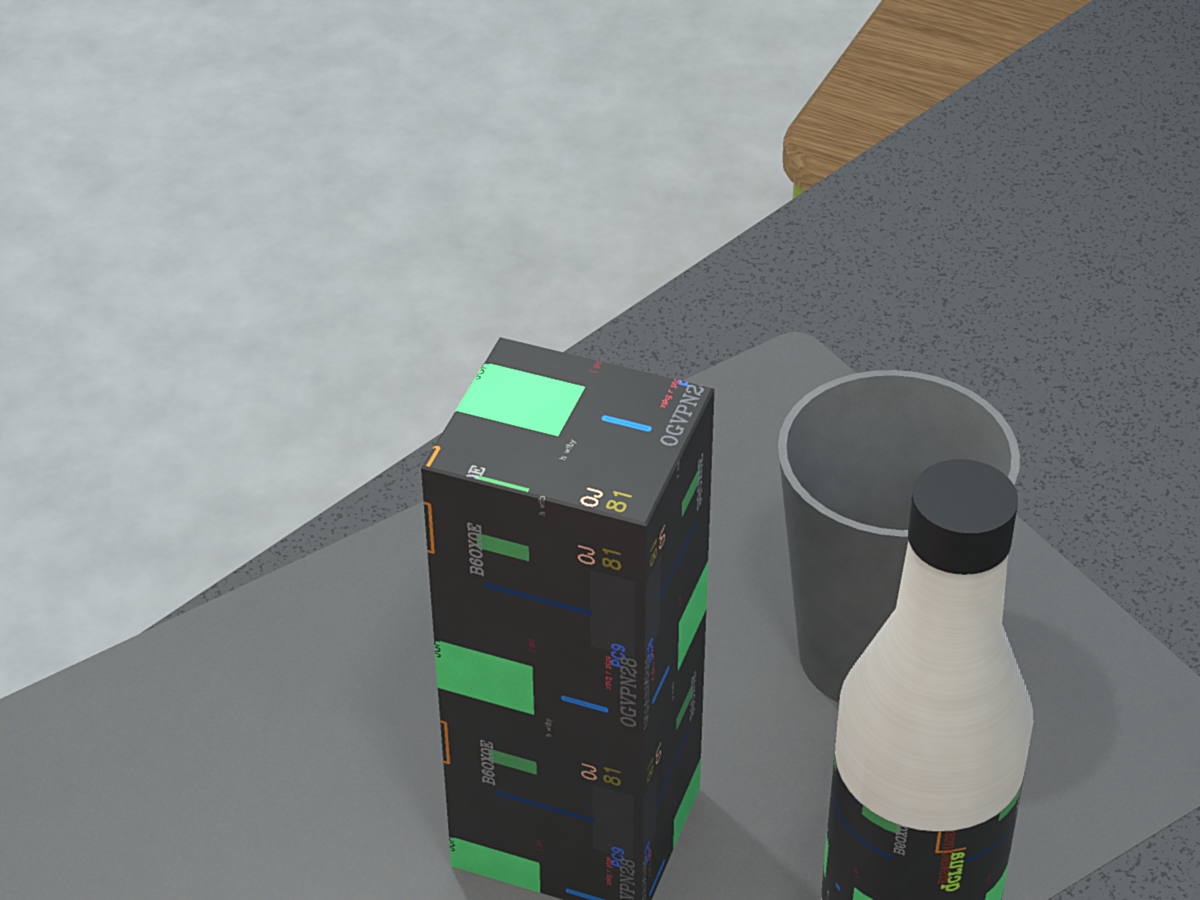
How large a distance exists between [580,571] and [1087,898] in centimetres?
25.0

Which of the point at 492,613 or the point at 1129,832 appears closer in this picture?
the point at 492,613

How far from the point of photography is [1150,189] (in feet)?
3.888

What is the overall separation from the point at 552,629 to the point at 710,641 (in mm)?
198

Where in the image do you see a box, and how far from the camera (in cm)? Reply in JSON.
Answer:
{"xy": [570, 619], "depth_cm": 78.1}

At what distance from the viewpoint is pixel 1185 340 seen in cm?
110.6

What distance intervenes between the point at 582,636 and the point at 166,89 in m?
1.905

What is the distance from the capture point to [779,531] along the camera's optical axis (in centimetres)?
102.0

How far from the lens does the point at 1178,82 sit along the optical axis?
124.8cm

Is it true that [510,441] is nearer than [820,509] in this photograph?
Yes

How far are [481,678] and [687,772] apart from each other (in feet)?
0.363

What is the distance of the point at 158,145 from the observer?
2515mm

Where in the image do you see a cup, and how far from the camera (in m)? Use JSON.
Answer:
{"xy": [870, 482], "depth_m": 0.955}

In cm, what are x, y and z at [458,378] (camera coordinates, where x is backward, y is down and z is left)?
(-225.7, -6.5, 12.9)

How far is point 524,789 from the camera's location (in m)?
0.850

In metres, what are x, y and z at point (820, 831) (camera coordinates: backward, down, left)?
(-0.909, 0.140, -0.081)

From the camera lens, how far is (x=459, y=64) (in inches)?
102.96

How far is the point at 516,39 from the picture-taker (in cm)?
264.8

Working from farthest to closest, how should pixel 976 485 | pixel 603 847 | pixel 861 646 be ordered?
1. pixel 861 646
2. pixel 603 847
3. pixel 976 485
